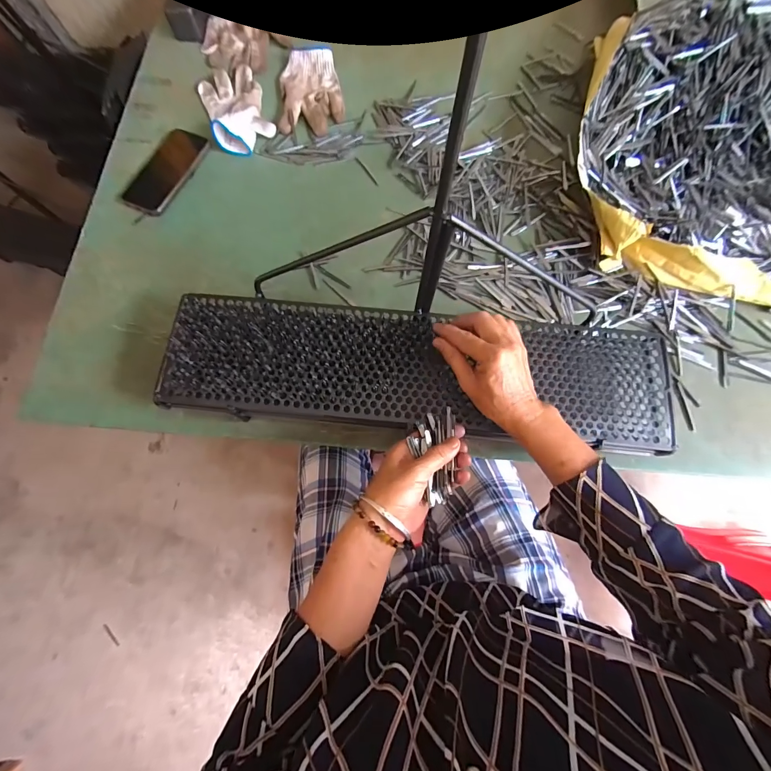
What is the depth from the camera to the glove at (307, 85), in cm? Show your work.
Edges: (315, 46), (316, 136)
Real size parallel to the image plane ≈ 15.9 cm
Size in pixels = √((316 - 315)² + (136 - 46)²) = 90 px
Focal length ≈ 350 px
Depth = focal length · real size / size in pixels = 350 · 15.9 / 90 = 61.8 cm
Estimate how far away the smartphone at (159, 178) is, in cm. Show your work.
Edges: (196, 134), (137, 210)
Real size parallel to the image plane ≈ 15.8 cm
Size in pixels = √((196 - 137)² + (210 - 134)²) = 96 px
Depth = focal length · real size / size in pixels = 350 · 15.8 / 96 = 57.6 cm
